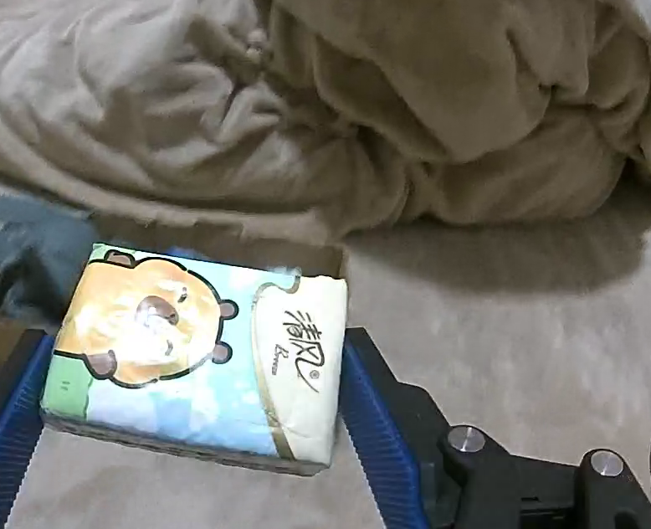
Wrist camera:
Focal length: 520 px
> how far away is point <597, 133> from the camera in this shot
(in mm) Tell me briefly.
The distance from the camera to point <597, 133> is 512 millimetres.
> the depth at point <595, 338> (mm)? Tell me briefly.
The camera's distance to point <595, 338> comes out to 411 millimetres.
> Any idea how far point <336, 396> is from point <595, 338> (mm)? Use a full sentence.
A straight line from point <336, 396> to point <595, 338> would be 387 millimetres long.
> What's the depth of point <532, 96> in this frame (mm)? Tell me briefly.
From the lens, point <532, 96> is about 412 millimetres away.
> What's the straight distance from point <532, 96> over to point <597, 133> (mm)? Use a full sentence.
The actual distance between point <532, 96> and point <597, 133> is close to 161 millimetres.
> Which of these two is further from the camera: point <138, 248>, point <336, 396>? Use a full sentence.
When point <138, 248> and point <336, 396> are compared by camera distance, the farther is point <138, 248>.
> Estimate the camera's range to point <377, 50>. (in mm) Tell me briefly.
In camera coordinates, point <377, 50> has a depth of 359 millimetres.
